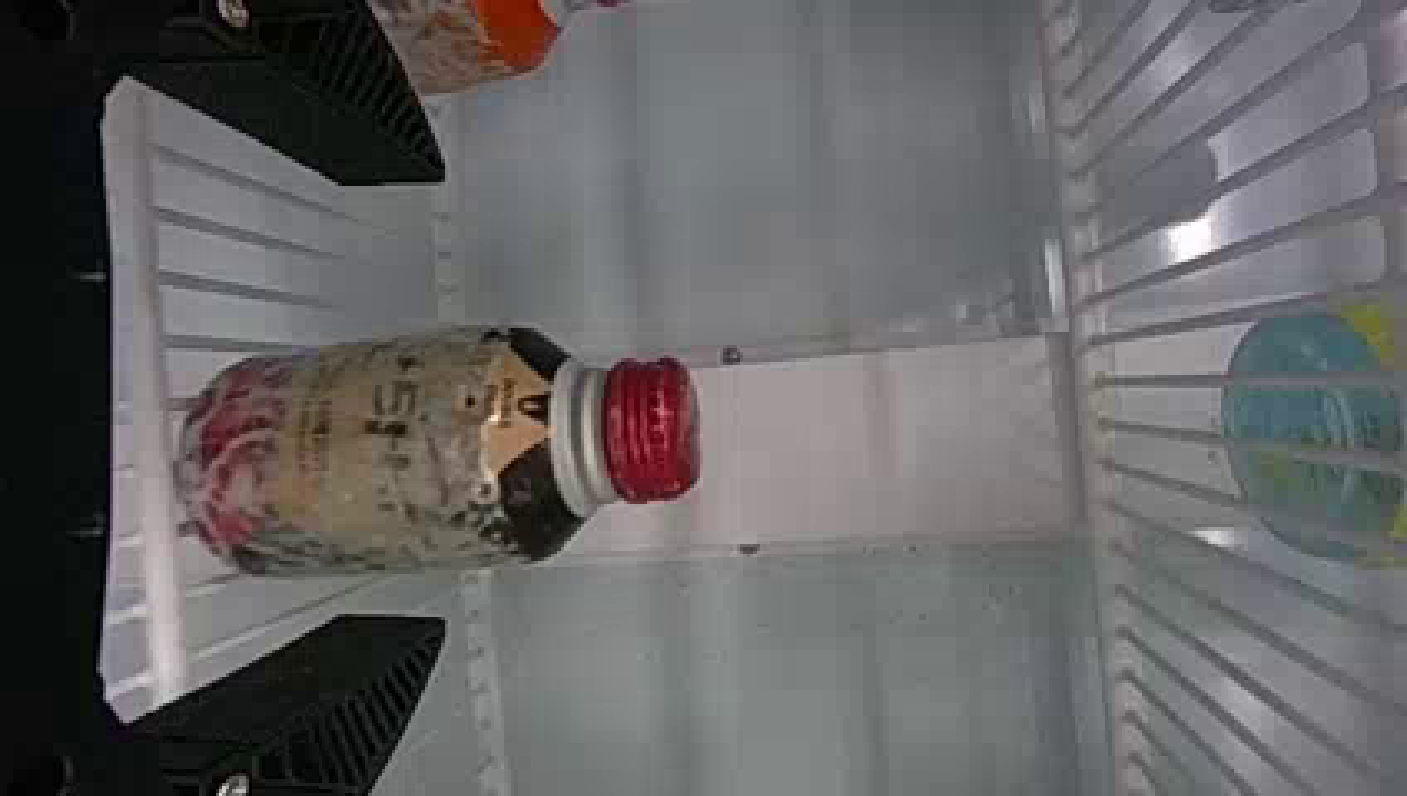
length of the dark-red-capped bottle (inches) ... 5
